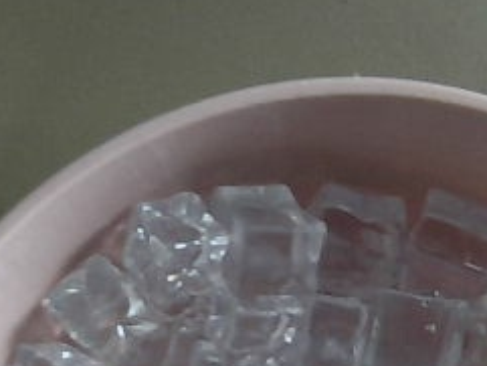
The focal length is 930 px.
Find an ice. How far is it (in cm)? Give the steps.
Position in the image: (362, 221)
Edge pixels: (357, 189), (357, 292)
Size in the image = 292 - 189 = 103 px
True size: about 2.6 cm
Distance = focal length * true size / size in the image = 930 * 2.6 / 103 = 23.5 cm
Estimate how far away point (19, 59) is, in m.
0.276
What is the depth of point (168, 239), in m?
0.225
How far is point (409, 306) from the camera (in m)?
0.235
